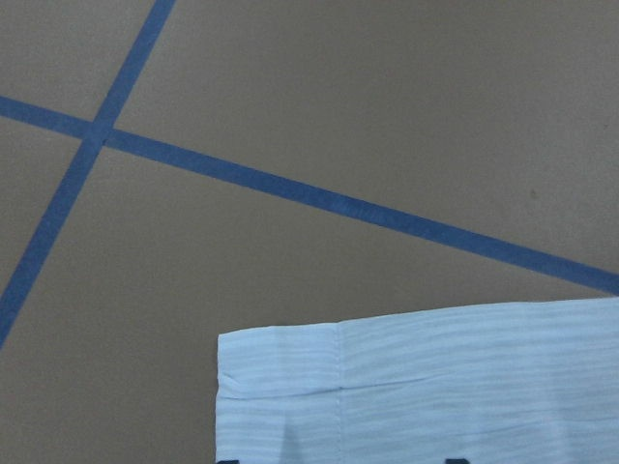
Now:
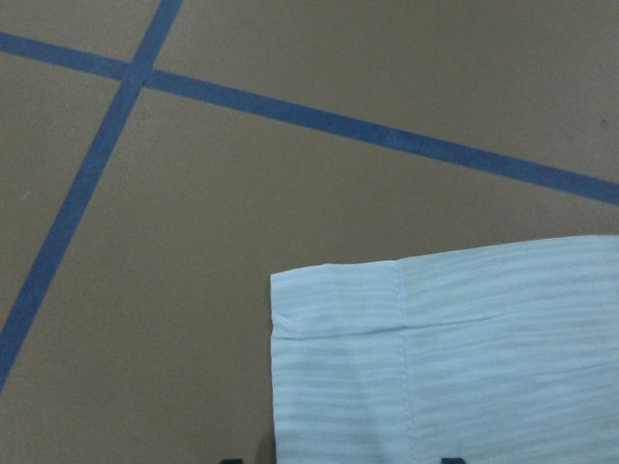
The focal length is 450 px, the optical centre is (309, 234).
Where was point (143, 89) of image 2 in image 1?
[103, 148]
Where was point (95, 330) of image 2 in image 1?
[46, 387]
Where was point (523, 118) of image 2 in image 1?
[461, 187]
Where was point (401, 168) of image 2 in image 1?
[346, 233]
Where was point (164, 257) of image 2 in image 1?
[117, 316]
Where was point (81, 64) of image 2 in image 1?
[44, 121]
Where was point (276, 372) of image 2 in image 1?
[219, 431]
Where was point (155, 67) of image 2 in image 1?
[115, 126]
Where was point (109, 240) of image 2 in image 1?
[64, 298]
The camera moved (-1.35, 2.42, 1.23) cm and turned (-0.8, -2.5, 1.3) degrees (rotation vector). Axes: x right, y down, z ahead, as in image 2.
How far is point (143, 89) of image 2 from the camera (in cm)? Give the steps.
In image 1: (103, 148)
Lens distortion: small
With the camera's turn undone = (103, 148) rotated by (0.8, 2.5, -1.3) degrees = (124, 148)
Shift in y = 148 - 89 = 59 px
Pixels from centre = 148 - 234 = -86 px
Depth = (focal length × move down - pixels from centre × move ahead) / shift = (450 × 2.42 - (-86) × 1.23) / 59 = (1089 - (-105.78)) / 59 = 1194.78 / 59 = 20.3 cm
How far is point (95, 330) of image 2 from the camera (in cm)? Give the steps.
In image 1: (46, 387)
Lens distortion: small
With the camera's turn undone = (46, 387) rotated by (0.8, 2.5, -1.3) degrees = (76, 382)
Shift in y = 382 - 330 = 52 px
Pixels from centre = 382 - 234 = 148 px
Depth = (focal length × move down - pixels from centre × move ahead) / shift = (450 × 2.42 - 148 × 1.23) / 52 = (1089 - 182.04) / 52 = 906.96 / 52 = 17.4 cm
